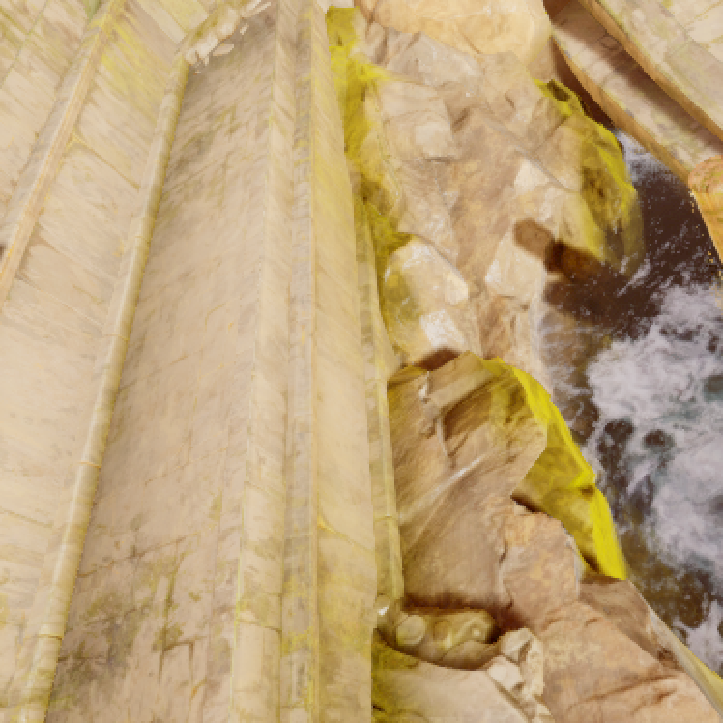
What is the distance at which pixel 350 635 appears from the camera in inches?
168

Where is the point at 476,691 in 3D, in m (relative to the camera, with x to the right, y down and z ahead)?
(0.75, 2.12, 3.88)

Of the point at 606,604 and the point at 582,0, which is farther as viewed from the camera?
the point at 582,0

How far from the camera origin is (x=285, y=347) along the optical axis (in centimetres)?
527

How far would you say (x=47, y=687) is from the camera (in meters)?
4.22

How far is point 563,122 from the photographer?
7.72 meters

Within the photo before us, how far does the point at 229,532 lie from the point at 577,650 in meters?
2.44

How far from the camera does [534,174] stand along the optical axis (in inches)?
285

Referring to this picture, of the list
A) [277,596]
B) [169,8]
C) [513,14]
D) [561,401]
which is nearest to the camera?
[277,596]

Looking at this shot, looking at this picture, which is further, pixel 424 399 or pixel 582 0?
pixel 582 0

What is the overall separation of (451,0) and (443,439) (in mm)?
6371

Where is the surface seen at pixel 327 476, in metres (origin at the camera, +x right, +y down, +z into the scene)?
(-0.24, 0.89, 4.79)

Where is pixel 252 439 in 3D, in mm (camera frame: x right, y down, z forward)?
(-744, 557, 4425)

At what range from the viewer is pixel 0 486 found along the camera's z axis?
15.4 feet

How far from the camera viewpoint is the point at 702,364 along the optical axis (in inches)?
253

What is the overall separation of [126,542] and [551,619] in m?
3.08

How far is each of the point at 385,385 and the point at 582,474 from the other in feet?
6.58

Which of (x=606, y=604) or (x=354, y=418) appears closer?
(x=606, y=604)

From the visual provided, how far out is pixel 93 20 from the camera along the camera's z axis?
8.01 metres

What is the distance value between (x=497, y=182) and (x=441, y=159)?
84cm

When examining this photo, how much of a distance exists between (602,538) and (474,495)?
119 cm

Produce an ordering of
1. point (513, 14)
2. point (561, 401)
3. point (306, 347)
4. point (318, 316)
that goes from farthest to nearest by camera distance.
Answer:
point (513, 14)
point (561, 401)
point (318, 316)
point (306, 347)

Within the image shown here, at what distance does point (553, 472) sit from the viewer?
5238mm
